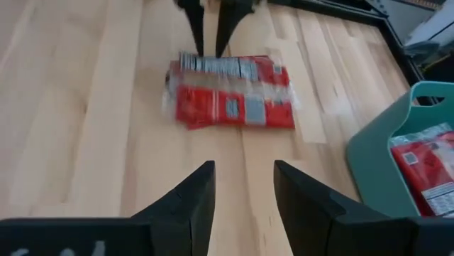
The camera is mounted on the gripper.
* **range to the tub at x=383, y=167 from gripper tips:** 23.4 centimetres
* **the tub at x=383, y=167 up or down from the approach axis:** down
